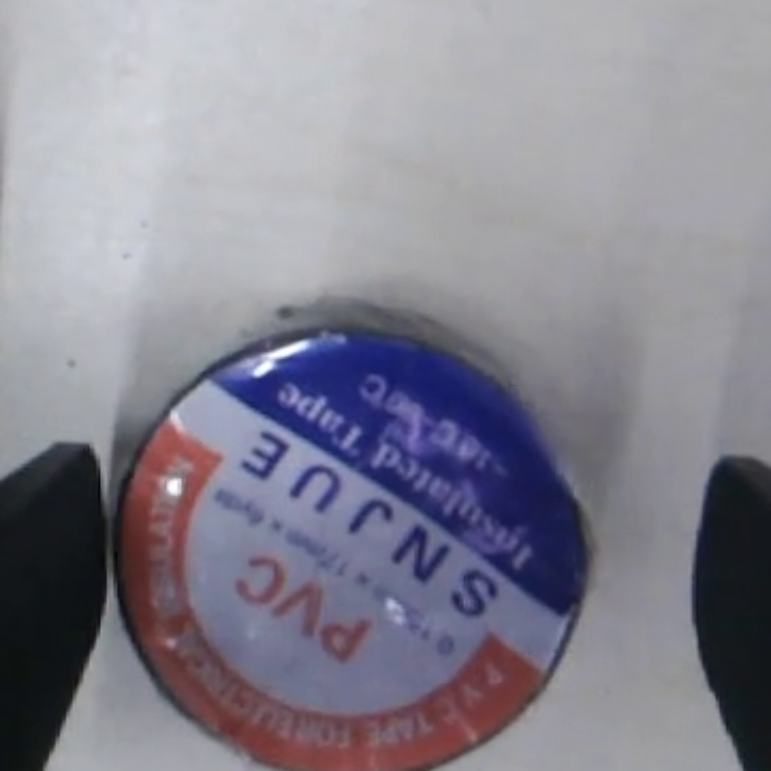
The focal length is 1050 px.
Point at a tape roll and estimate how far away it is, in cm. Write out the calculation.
Pixel: (349, 560)
Opposite edges: (234, 354), (456, 754)
Span in pixels = √((456 − 234)² + (754 − 354)²) = 457 px
Real span ≈ 5.0 cm
Depth = focal length × real span / span in pixels = 1050 × 5.0 / 457 = 11.5 cm
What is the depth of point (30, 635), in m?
0.10
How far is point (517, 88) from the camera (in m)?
0.12
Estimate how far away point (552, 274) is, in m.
0.13
